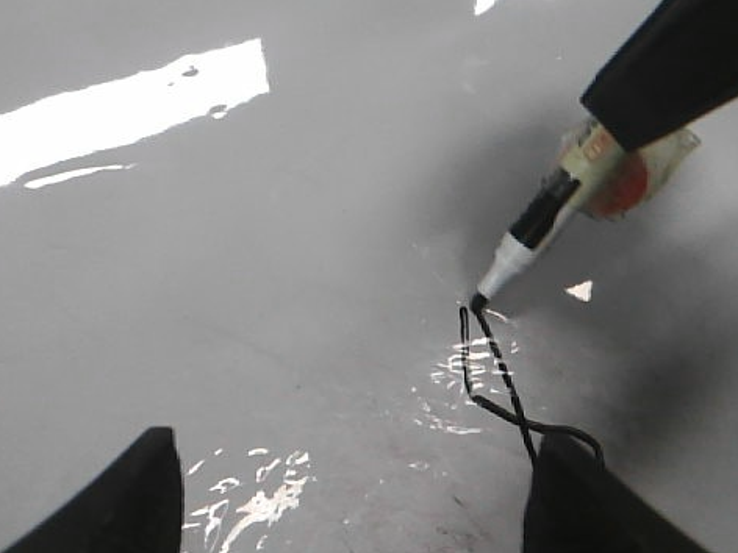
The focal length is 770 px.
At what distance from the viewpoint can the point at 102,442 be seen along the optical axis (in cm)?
20.8

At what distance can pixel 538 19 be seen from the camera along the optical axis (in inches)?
13.52

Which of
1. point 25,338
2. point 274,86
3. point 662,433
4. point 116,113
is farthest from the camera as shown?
point 662,433

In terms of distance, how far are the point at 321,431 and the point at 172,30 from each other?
0.470ft

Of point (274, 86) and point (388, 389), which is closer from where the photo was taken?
point (388, 389)

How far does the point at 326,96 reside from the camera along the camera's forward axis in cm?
27.9

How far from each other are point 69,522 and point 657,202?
302 millimetres

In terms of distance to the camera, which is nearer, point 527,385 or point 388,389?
point 388,389

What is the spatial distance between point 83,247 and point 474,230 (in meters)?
0.138

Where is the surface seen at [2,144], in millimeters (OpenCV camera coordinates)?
(-106, -38, 223)

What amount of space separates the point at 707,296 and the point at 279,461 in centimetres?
20.2

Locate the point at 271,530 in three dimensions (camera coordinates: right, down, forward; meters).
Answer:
(-0.028, 0.072, 0.219)

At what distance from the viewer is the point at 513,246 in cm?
26.5

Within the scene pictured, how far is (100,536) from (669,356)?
0.269 meters

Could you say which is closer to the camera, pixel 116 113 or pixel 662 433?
pixel 116 113

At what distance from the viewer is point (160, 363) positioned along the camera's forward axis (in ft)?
0.726

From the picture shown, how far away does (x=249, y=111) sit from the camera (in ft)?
0.861

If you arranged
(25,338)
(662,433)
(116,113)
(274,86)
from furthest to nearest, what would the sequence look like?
(662,433) > (274,86) > (116,113) > (25,338)

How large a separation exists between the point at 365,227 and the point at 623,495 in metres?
0.181

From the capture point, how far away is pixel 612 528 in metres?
0.087

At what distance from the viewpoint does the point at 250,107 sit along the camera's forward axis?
26.3cm

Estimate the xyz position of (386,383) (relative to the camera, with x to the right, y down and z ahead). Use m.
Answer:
(0.006, 0.035, 0.250)

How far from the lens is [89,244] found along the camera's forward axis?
0.224 meters
